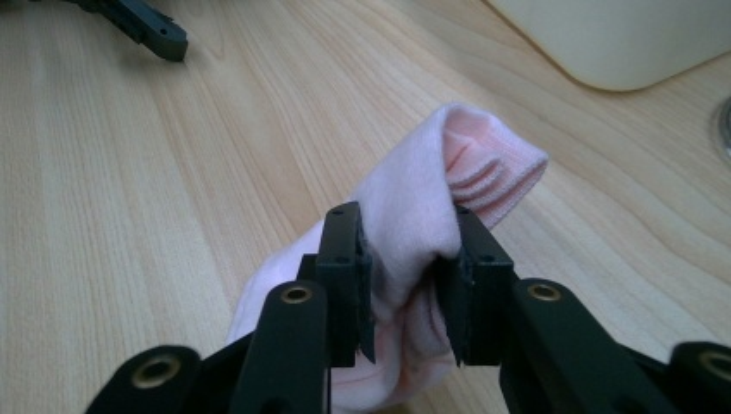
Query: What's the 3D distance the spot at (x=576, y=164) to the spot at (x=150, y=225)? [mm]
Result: The 3D distance between the spot at (x=576, y=164) and the spot at (x=150, y=225) comes to 180 millimetres.
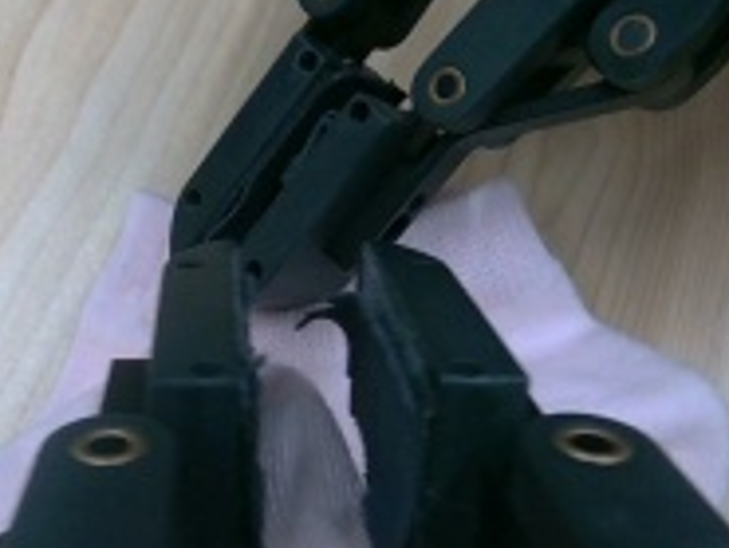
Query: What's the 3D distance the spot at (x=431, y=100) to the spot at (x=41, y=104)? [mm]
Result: The 3D distance between the spot at (x=431, y=100) and the spot at (x=41, y=104) comes to 99 millimetres.
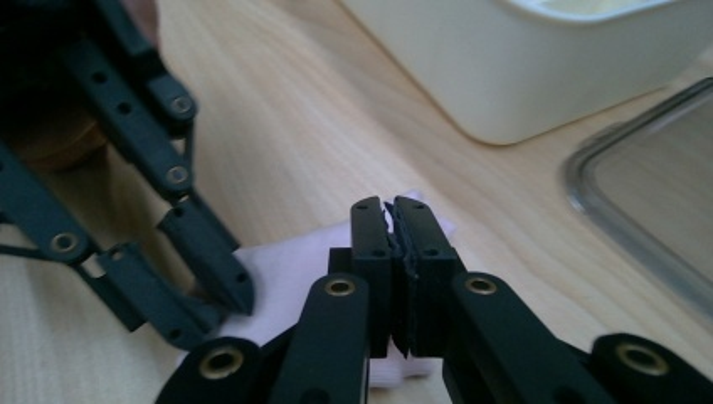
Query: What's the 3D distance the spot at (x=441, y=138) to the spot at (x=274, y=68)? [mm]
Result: The 3D distance between the spot at (x=441, y=138) and the spot at (x=274, y=68) comes to 113 millimetres.
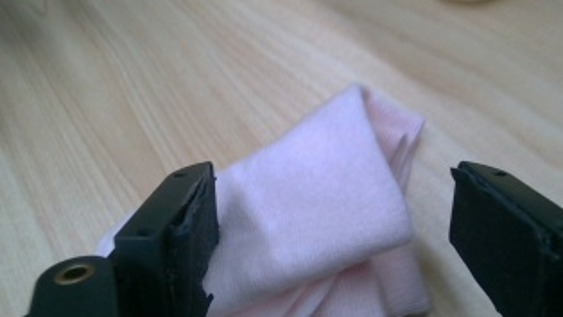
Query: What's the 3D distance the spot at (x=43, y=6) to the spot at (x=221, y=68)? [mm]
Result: The 3D distance between the spot at (x=43, y=6) and the spot at (x=221, y=68) comes to 109 millimetres.
